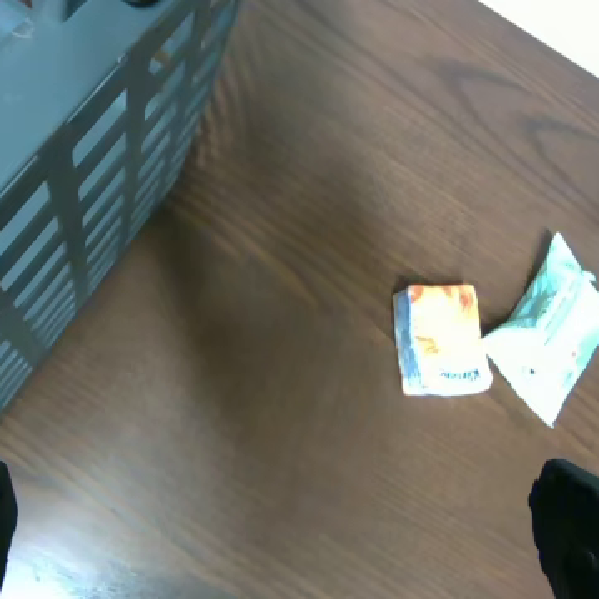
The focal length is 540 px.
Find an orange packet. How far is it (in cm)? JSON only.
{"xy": [441, 338], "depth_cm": 36.6}
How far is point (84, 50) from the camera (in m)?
0.092
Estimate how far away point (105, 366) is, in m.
0.339
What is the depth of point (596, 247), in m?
0.449
